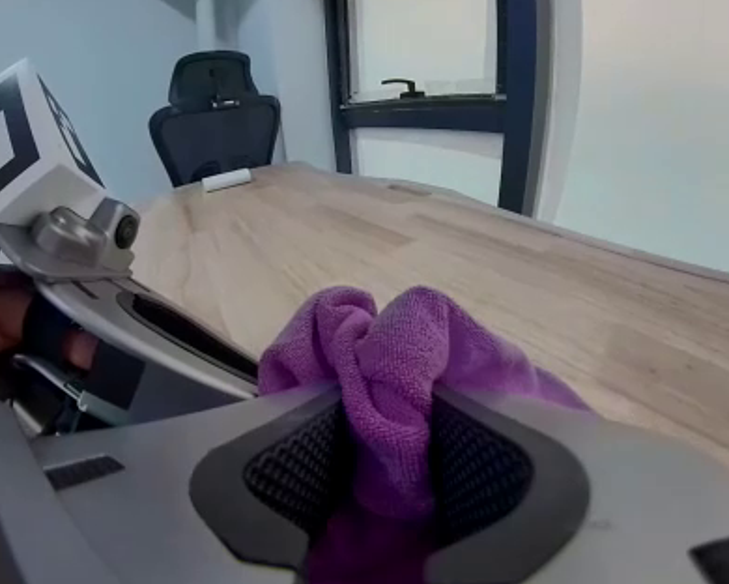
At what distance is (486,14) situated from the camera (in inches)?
19.67

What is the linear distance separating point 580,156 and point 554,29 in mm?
330

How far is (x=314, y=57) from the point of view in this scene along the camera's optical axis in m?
0.960

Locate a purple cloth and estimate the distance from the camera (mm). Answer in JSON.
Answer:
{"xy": [391, 335], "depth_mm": 103}

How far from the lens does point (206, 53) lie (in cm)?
69.0

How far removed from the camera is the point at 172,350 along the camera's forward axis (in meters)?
0.093

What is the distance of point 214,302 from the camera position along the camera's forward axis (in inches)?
10.59

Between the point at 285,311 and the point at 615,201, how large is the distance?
76.1cm

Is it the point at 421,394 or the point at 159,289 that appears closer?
the point at 421,394

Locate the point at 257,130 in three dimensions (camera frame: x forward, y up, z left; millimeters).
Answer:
(969, 618, 438)

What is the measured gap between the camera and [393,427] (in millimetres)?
92

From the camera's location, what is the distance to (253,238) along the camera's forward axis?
39.2cm

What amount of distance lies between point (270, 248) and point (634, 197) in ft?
2.554

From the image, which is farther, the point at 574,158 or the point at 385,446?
the point at 574,158

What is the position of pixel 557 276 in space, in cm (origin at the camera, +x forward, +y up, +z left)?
(24.2, 1.1, -19.1)

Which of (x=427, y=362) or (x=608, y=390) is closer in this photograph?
(x=427, y=362)

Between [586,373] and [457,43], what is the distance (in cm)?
93.3

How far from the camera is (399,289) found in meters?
0.260
